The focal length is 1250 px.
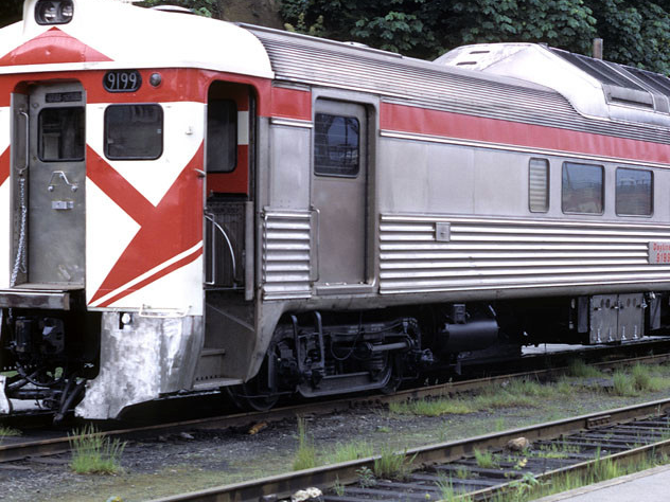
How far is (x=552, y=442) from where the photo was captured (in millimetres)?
10636

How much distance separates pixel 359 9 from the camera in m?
24.6

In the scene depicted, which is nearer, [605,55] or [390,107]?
[390,107]

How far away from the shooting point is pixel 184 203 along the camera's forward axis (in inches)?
396

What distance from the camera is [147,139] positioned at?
1022 cm

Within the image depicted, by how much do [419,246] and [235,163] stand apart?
2.51m

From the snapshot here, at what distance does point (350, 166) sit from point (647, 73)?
24.0 ft

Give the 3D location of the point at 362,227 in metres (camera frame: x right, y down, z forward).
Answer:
(0.26, -0.23, 11.94)

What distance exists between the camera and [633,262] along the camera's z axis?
16133 millimetres

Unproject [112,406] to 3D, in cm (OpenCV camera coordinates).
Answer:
(-173, 121, 989)

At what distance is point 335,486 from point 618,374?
282 inches

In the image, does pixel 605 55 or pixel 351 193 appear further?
pixel 605 55

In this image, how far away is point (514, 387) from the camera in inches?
558

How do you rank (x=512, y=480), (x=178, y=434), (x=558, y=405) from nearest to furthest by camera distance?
(x=512, y=480), (x=178, y=434), (x=558, y=405)

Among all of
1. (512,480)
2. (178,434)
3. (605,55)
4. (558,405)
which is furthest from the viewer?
(605,55)

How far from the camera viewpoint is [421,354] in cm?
1318

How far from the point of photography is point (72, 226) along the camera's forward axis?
10723 mm

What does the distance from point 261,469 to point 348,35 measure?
16.7 meters

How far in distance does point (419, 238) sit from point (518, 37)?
1262 cm

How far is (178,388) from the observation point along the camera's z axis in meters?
9.82

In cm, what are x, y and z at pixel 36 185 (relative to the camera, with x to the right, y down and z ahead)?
(-258, -57, 1093)

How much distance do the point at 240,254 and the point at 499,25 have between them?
14.1m
